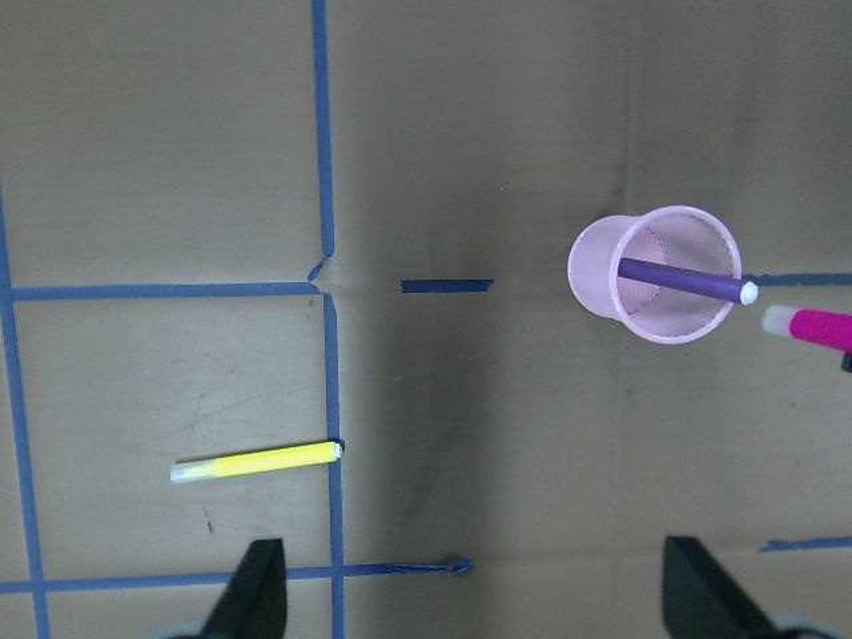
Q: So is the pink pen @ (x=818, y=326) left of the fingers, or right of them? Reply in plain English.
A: Right!
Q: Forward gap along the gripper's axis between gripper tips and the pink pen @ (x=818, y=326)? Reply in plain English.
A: Roughly 14.5 cm.
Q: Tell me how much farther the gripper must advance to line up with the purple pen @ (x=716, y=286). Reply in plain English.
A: Approximately 21.4 cm.
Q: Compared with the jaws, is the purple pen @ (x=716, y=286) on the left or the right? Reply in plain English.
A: That's right.
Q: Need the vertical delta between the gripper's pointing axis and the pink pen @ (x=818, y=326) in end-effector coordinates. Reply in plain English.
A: Should be 4.0 cm up.
